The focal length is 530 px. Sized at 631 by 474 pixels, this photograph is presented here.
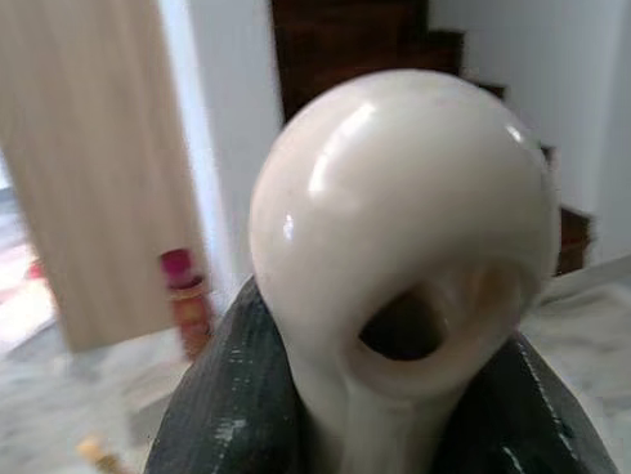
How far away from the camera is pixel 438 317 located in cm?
5.8

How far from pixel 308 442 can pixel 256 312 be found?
1.8 centimetres

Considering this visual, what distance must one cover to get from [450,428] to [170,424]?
1.44 inches

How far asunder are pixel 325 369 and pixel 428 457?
24mm

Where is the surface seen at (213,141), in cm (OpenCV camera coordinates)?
(-18.6, -17.5, 96.3)

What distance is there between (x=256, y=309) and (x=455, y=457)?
33 millimetres

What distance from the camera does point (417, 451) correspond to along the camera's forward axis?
0.213 feet

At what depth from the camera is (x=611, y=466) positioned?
0.208 ft

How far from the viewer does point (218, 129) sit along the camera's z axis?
960 millimetres

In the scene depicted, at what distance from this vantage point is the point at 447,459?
70 millimetres

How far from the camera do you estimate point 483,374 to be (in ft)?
0.215

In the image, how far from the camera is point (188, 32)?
89.7 centimetres

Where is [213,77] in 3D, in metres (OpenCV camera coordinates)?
(-0.180, -0.280, 0.930)

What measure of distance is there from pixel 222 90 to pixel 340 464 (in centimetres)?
93.6

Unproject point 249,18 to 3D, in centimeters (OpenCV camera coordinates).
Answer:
(-11.5, -37.8, 91.6)

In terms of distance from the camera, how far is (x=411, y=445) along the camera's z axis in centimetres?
6.3

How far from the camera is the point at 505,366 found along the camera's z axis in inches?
2.60

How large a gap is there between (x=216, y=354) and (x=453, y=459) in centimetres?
3.4

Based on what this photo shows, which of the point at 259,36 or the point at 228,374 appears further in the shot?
the point at 259,36

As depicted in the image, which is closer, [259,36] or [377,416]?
[377,416]
